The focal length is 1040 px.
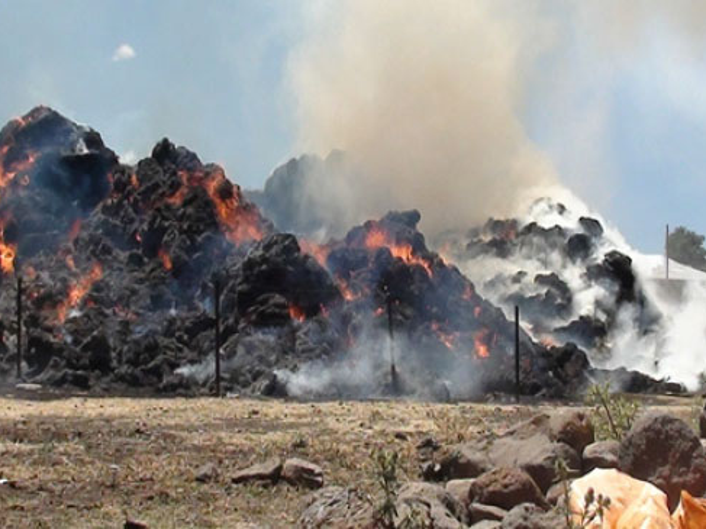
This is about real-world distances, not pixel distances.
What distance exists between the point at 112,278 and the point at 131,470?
2029 centimetres

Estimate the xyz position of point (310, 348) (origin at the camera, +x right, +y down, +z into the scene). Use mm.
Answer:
(-1085, 2176, 26961)

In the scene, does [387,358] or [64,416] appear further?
[387,358]

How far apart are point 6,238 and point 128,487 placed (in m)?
27.3

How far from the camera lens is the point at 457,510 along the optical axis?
868cm

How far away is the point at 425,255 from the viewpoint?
31856mm

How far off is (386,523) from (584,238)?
128ft

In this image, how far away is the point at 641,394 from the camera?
25.8m

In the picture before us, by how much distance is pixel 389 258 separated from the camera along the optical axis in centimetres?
3020

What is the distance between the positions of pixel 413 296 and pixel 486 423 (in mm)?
12219

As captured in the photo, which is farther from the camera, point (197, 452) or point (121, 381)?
point (121, 381)

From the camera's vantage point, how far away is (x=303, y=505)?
955cm

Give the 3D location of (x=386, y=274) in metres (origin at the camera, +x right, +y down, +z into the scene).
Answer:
(0.96, 0.29, 29.77)

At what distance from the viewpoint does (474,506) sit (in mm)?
8691

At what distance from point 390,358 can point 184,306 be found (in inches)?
304

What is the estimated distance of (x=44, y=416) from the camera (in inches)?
711

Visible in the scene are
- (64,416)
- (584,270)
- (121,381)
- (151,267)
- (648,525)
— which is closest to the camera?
(648,525)

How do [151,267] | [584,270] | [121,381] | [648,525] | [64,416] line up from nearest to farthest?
[648,525] → [64,416] → [121,381] → [151,267] → [584,270]

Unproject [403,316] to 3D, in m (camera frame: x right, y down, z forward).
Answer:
(1.39, 1.43, 28.44)

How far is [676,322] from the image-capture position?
4083 cm

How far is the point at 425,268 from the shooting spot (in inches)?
1215

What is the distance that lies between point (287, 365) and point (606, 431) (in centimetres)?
1538

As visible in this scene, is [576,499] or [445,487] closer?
[576,499]
